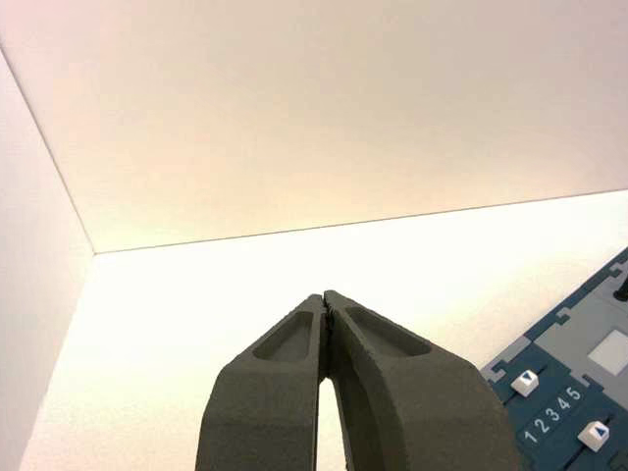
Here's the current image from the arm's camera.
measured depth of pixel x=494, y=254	60.0 cm
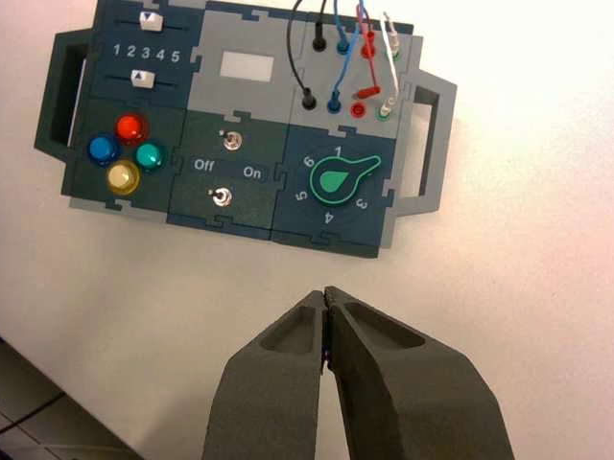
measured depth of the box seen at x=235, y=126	37.9 cm
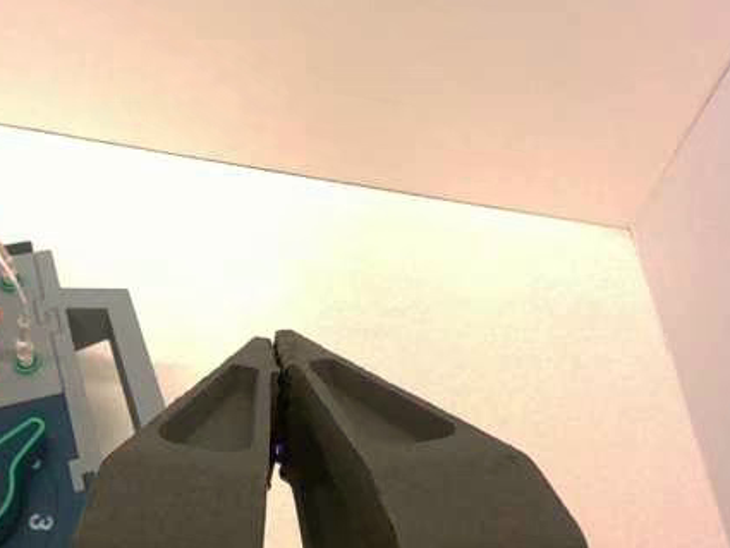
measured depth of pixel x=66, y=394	34.4 cm
